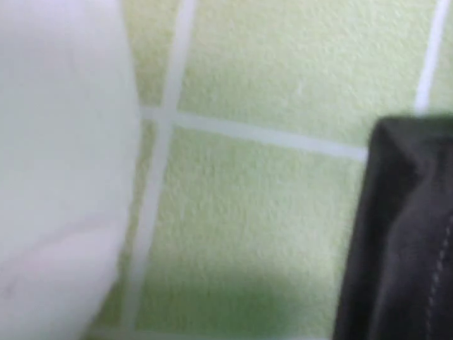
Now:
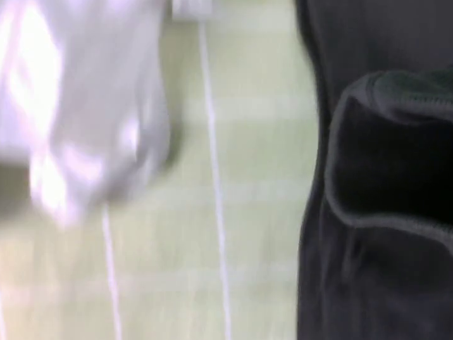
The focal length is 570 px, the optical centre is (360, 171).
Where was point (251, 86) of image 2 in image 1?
out of view
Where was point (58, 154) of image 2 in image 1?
out of view
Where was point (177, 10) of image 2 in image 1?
out of view
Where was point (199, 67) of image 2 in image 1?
out of view
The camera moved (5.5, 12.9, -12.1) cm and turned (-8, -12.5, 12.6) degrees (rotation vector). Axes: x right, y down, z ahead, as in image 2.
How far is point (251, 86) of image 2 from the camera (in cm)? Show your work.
Same point in image 1: out of view, so can't triangulate
Estimated depth ≈ 24.0 cm
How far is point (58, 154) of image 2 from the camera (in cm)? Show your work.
Same point in image 1: out of view, so can't triangulate
Estimated depth ≈ 20.7 cm
